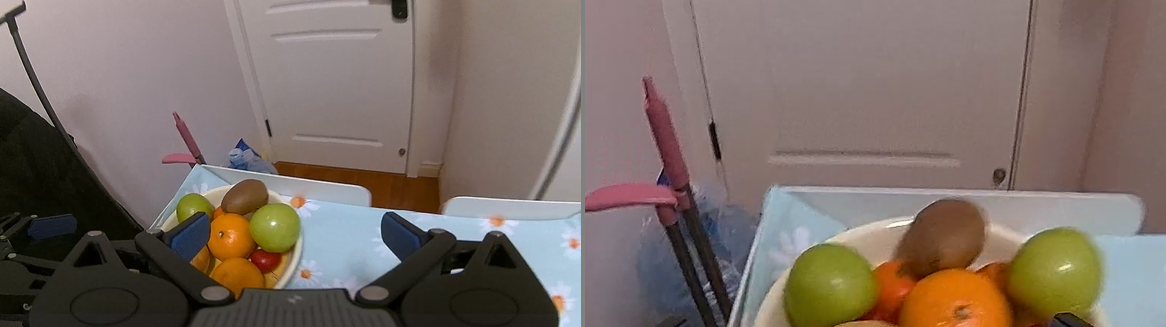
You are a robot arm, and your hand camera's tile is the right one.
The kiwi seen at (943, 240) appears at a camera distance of 31.6 cm.
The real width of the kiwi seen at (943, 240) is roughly 6.0 cm.
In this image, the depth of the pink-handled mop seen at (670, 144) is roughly 49.4 cm.
